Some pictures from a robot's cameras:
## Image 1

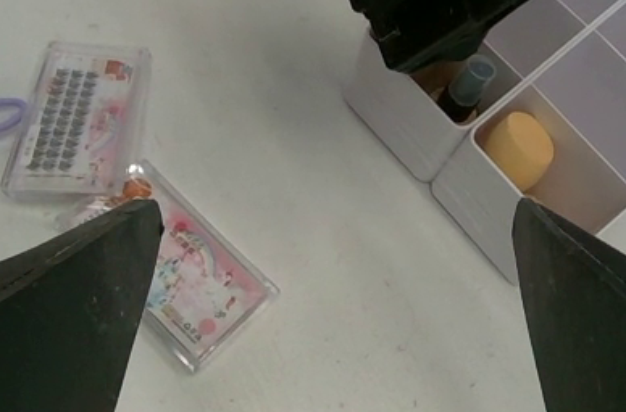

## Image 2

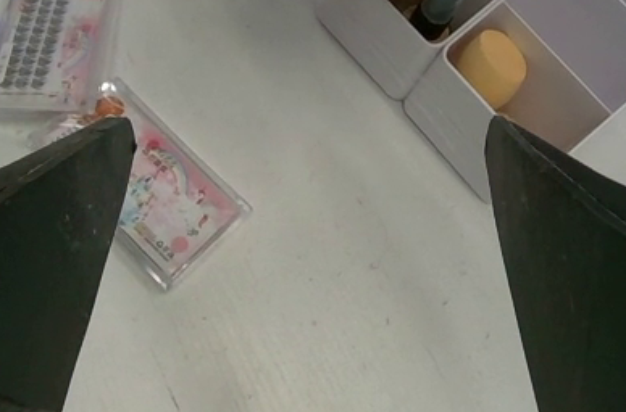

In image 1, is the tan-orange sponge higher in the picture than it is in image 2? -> No.
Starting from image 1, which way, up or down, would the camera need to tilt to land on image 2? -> Down.
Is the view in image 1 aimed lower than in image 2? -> No.
